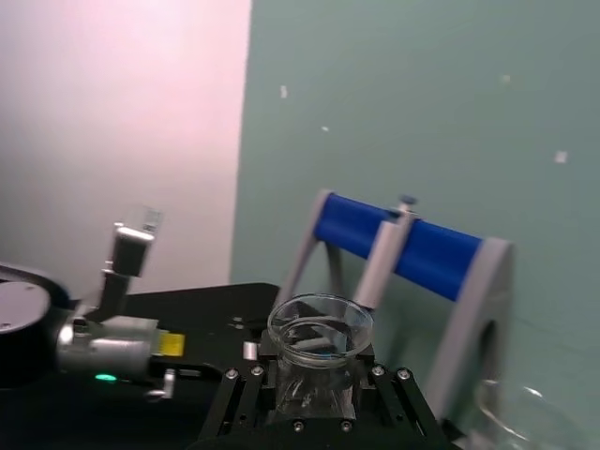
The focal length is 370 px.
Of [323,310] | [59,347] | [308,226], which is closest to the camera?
[323,310]

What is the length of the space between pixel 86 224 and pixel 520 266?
93.1cm

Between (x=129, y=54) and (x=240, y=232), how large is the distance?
0.522 meters

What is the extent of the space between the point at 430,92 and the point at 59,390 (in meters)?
0.618

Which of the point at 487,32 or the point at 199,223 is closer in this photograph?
the point at 487,32

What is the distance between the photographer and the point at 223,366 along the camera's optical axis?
0.344 meters

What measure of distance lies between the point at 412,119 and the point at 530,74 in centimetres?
16.2

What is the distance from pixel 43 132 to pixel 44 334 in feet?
2.314

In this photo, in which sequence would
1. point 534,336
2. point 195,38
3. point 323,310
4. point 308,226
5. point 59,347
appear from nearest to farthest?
point 323,310, point 59,347, point 534,336, point 308,226, point 195,38

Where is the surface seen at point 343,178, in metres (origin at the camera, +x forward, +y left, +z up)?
(0.673, -0.083, 0.085)

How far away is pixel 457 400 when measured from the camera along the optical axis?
0.482 m

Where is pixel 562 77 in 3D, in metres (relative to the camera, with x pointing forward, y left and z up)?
(0.374, -0.270, 0.152)

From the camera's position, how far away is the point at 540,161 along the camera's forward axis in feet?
1.288

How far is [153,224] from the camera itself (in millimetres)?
263

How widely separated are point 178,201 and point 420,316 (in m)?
0.717

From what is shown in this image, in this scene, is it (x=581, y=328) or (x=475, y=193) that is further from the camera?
(x=475, y=193)

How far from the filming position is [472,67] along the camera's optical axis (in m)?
0.458

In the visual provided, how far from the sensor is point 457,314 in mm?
352

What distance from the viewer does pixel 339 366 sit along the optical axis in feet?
0.460

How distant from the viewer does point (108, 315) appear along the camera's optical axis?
301 mm

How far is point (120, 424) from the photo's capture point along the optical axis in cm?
41.0

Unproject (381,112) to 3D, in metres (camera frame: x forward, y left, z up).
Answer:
(0.592, -0.134, 0.181)

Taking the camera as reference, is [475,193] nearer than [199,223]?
Yes
